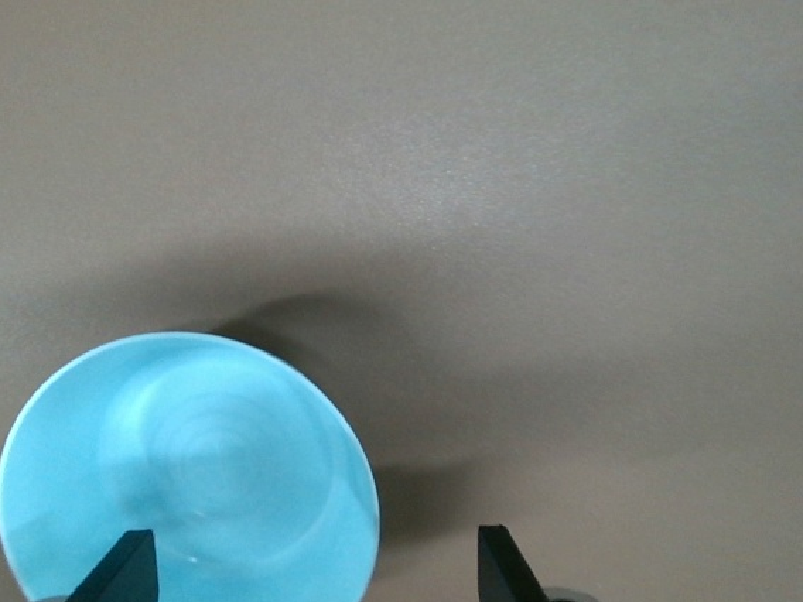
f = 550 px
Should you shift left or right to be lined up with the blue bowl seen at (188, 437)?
left
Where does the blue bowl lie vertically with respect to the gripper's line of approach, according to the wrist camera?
up: 17 mm
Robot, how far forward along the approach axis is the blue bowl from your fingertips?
about 50 mm
